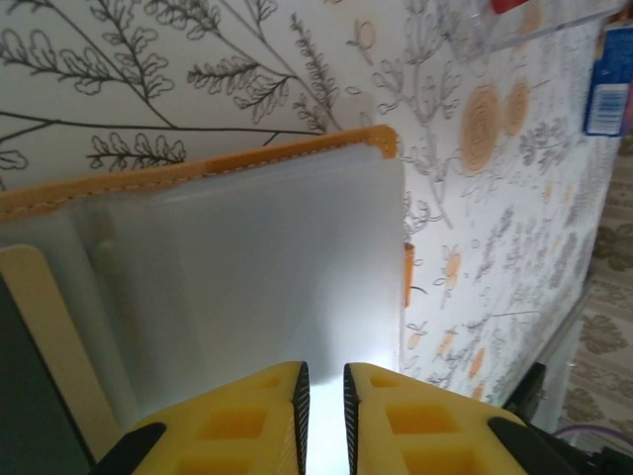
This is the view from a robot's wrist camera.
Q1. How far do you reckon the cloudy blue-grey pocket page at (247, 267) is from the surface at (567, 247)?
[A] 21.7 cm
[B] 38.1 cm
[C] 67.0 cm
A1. B

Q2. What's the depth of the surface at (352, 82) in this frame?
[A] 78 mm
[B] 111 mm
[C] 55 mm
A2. B

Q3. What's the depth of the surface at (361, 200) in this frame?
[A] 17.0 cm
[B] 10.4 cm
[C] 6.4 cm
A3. B

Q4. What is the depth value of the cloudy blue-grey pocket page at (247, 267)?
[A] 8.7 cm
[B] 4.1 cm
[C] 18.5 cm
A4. A

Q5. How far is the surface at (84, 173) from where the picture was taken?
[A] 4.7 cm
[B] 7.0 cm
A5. B

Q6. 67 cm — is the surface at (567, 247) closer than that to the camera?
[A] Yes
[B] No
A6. A

